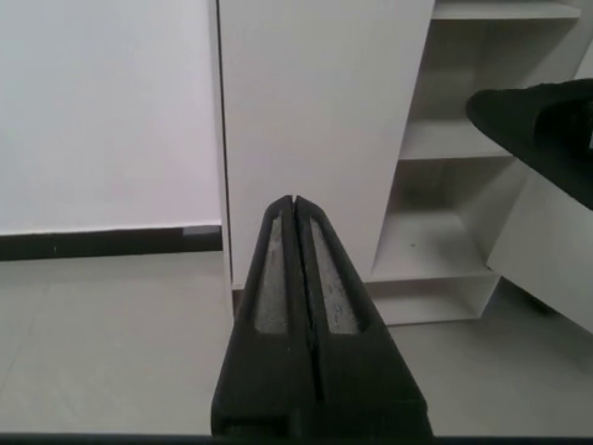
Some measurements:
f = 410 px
Of point <229, 277> and point <349, 151>, nearest the camera position is point <349, 151>.
As for point <383, 202> and point <434, 242>, the farther away is point <434, 242>.
The z-distance from the camera to point <33, 302> is 65.3 cm.
The camera is separated from point <476, 303> by 72.8 cm.
